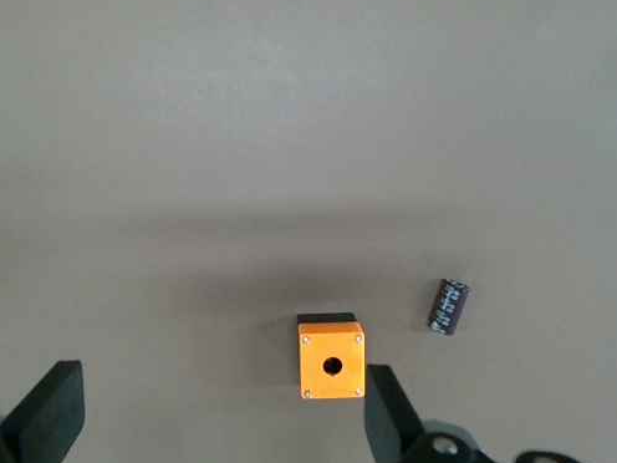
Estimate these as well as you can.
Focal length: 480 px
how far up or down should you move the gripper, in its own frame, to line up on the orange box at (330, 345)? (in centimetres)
14.4 down
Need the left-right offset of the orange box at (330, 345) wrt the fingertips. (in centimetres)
9.2 right
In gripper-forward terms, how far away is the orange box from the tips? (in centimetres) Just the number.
35.8
